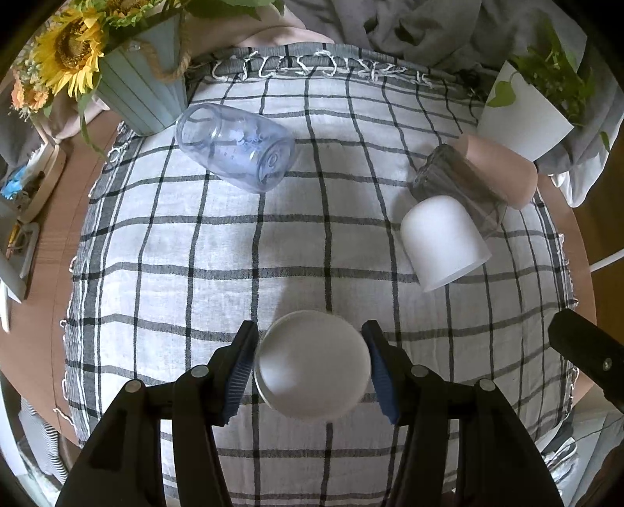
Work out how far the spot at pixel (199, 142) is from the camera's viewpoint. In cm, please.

17.9 centimetres

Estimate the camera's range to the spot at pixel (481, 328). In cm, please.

18.6 centimetres

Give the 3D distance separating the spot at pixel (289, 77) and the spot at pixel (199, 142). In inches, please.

8.6 inches

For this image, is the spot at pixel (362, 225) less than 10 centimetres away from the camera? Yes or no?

no

